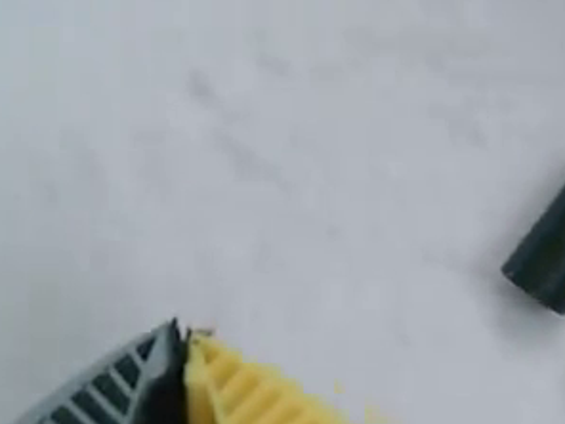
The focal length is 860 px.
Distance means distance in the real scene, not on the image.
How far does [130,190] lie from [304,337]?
79 mm

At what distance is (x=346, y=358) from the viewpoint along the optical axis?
0.24 metres

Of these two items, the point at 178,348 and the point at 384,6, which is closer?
the point at 178,348

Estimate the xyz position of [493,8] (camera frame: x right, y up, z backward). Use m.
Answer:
(0.055, 0.054, -0.230)

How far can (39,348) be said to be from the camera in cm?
29.2

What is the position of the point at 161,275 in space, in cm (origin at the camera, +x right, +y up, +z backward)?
(-3.8, -2.0, -27.1)

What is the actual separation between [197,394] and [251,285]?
0.450 feet

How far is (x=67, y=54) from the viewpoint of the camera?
0.990 feet

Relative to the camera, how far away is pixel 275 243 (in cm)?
25.4

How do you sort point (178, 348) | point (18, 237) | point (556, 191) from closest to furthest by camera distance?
1. point (178, 348)
2. point (556, 191)
3. point (18, 237)

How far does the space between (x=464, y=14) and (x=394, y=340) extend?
0.294 ft

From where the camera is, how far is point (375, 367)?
0.24 meters

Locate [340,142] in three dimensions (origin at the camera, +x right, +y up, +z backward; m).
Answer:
(0.017, 0.020, -0.247)

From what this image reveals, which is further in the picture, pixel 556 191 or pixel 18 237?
pixel 18 237

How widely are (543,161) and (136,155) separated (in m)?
0.13

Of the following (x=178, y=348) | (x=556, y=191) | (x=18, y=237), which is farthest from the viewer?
(x=18, y=237)

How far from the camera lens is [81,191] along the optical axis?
29.1 centimetres

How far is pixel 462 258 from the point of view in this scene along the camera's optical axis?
0.743 ft

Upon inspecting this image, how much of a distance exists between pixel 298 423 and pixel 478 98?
14.0 cm

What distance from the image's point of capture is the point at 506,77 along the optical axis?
226 mm

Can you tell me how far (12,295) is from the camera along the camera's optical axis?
30.0cm

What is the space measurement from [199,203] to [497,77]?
9.7 cm

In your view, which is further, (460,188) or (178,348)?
(460,188)
